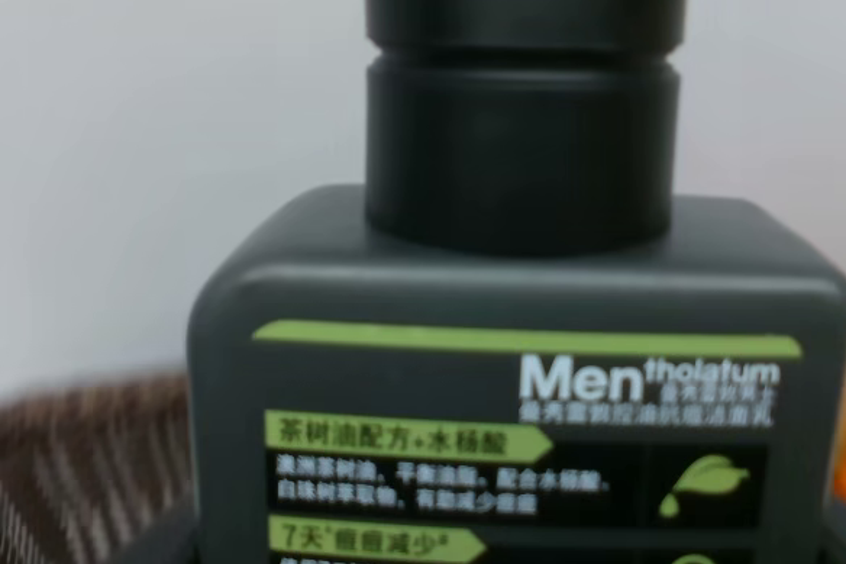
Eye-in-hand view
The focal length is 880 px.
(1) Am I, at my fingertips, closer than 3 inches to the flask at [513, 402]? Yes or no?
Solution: Yes
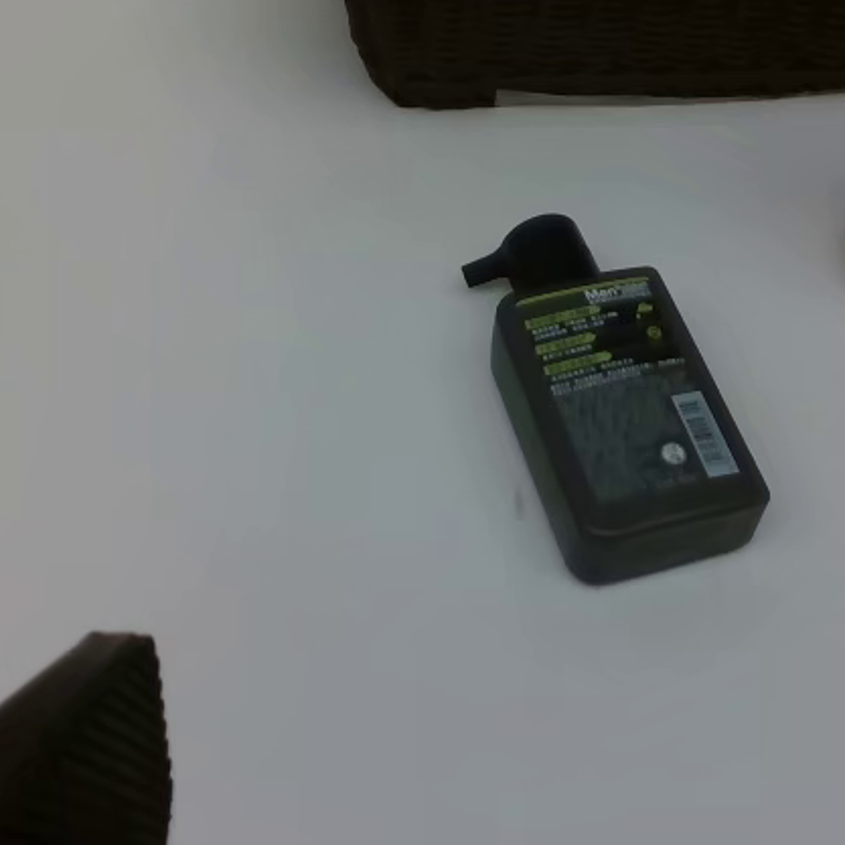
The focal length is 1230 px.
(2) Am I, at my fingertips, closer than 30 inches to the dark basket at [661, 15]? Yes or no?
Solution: Yes
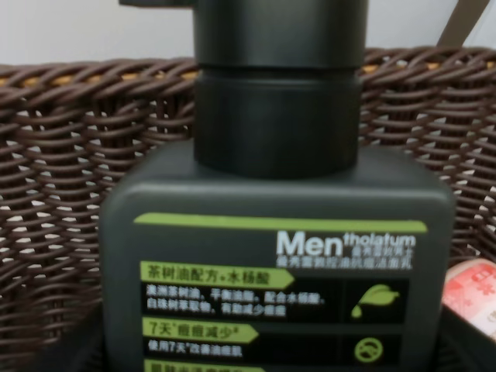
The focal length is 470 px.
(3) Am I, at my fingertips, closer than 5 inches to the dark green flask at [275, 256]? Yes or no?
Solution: Yes
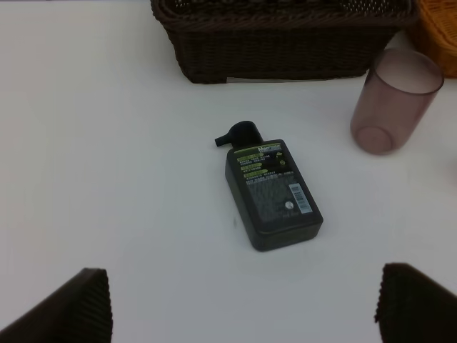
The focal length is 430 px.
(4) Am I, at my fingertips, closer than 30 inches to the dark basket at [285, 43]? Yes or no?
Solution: Yes
